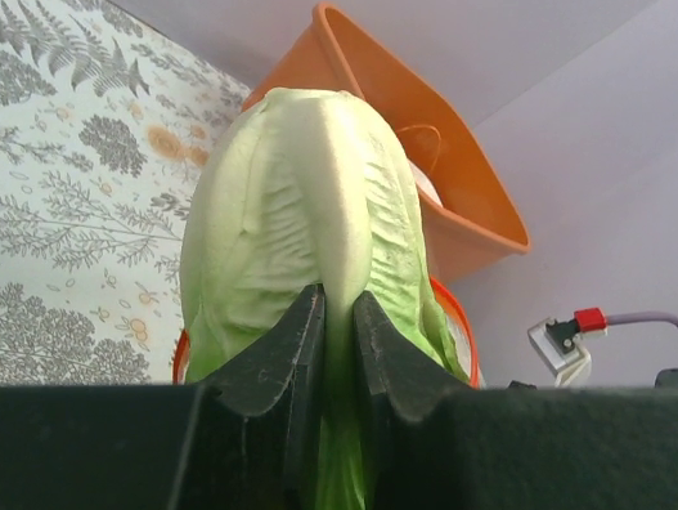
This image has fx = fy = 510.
So how far away from us is the lettuce at 302,222 in this picture? Give it in inches. Answer in a sentence. Answer: The lettuce at 302,222 sits about 5.6 in away.
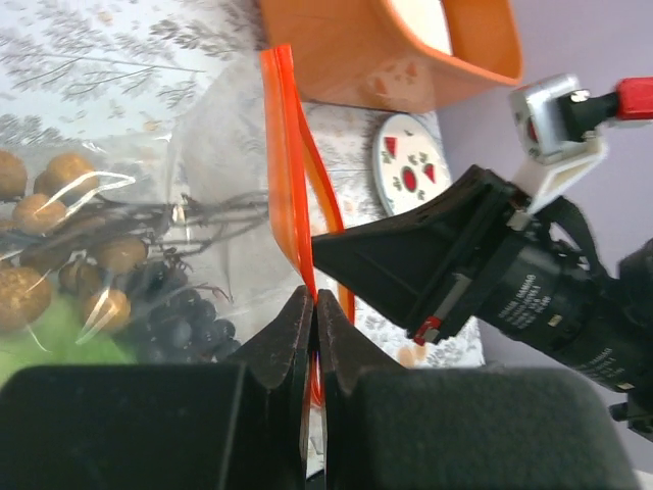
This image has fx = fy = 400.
So how far away from us is the point at 121,21 in this picture? Give it in inches. Answer in a sentence. Answer: The point at 121,21 sits about 13.5 in away.
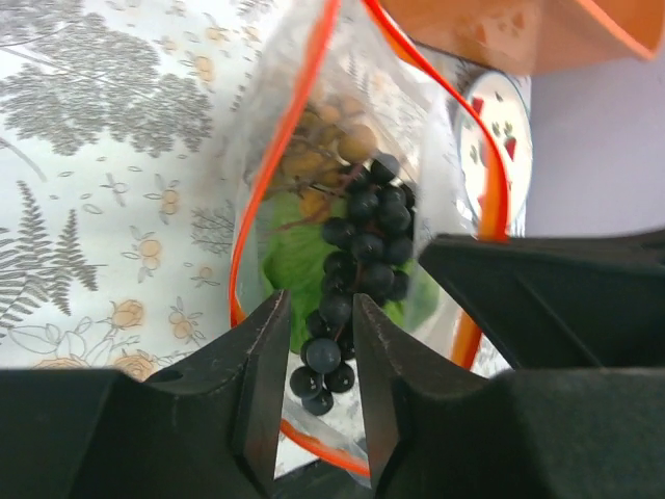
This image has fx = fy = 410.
So how far away from us is the point at 479,82 in this picture? Give it in inches. Answer in a sentence. Answer: The point at 479,82 sits about 19.7 in away.
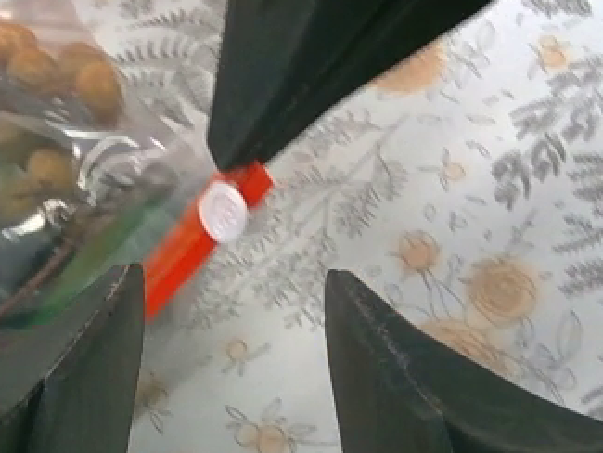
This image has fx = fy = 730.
So how far away from us is the strip at 190,247 in this picture? Give it in inches. Answer in a sentence. Answer: The strip at 190,247 sits about 7.2 in away.
